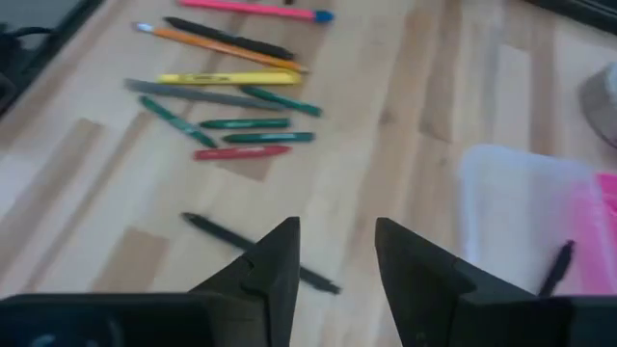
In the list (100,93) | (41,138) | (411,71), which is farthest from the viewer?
(411,71)

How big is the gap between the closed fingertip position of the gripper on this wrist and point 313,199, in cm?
17.9

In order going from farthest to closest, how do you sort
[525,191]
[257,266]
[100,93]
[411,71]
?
[411,71]
[525,191]
[100,93]
[257,266]

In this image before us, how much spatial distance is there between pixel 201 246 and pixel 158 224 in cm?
4.0

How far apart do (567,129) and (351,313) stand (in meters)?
0.344

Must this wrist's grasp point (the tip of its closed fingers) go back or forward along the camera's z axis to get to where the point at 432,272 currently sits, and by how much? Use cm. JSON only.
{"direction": "back", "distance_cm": 4.2}

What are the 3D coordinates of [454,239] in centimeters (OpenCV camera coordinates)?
(13.7, 6.1, 29.6)

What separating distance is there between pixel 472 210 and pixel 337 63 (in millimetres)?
212

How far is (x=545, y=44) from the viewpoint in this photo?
16.76 inches

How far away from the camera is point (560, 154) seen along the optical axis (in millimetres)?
357

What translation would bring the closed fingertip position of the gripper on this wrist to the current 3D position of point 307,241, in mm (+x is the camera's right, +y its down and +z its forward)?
(-13, 39, 163)

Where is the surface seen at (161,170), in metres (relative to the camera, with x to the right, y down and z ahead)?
(-0.131, -0.005, 0.274)

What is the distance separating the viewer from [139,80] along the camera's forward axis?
0.993 ft

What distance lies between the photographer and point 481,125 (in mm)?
353

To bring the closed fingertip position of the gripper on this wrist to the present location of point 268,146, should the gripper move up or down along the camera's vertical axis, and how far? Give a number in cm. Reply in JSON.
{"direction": "up", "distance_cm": 4.7}

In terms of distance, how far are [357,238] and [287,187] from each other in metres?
0.078

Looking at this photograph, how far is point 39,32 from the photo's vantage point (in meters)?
0.296

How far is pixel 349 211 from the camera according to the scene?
0.948ft

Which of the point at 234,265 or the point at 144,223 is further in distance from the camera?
the point at 144,223

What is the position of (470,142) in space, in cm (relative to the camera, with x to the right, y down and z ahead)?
(17.7, -3.7, 34.3)

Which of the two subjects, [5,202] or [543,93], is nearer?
[5,202]

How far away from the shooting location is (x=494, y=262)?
29.1 centimetres

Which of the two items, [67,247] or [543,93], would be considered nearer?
[67,247]

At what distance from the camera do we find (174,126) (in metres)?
0.292

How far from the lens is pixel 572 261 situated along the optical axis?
0.298m

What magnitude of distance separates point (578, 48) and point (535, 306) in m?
0.560

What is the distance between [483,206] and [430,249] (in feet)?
0.893
